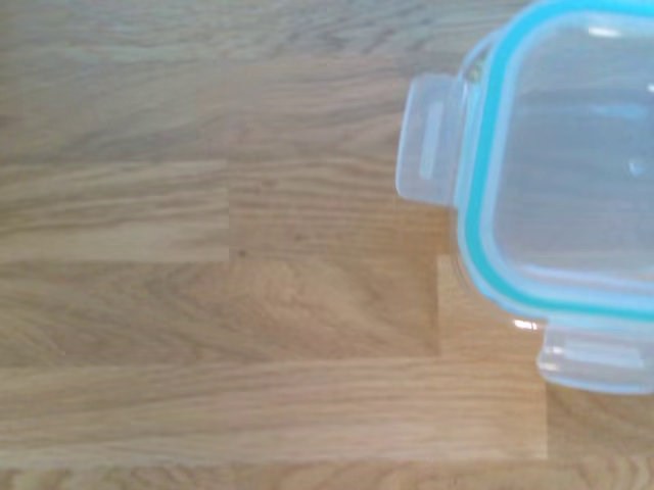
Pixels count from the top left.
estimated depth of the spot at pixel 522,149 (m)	0.292
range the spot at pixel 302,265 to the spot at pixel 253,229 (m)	0.030
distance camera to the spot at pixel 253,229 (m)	0.295
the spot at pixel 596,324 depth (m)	0.291
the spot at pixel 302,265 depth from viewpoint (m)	0.294
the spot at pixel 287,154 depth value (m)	0.294
